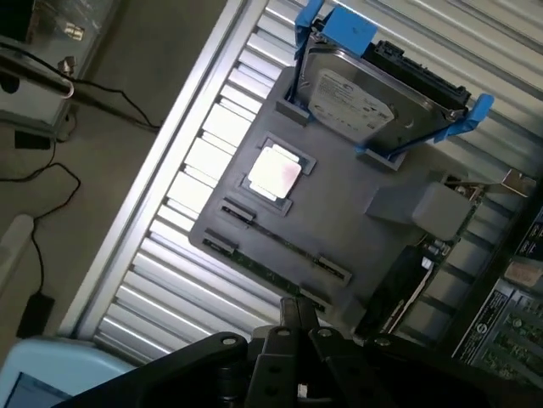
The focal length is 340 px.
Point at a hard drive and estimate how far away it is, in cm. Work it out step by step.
Position in the image: (379, 99)
Opposite edges: (305, 52), (434, 131)
Apparent size = √((434 - 305)² + (131 - 52)²) = 151 px
Real size ≈ 9.7 cm
Depth = focal length · real size / apparent size = 340 · 9.7 / 151 = 21.8 cm
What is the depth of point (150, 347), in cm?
35.5
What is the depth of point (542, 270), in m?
0.284
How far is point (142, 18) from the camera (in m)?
1.139
